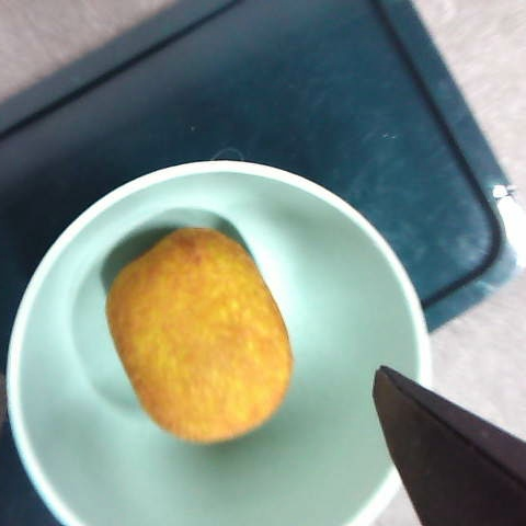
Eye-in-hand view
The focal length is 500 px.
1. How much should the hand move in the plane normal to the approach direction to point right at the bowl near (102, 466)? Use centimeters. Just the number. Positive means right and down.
-3.0, 4.9
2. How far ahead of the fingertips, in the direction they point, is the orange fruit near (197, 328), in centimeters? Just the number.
3.1
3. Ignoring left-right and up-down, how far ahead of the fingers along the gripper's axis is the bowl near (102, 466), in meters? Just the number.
0.025
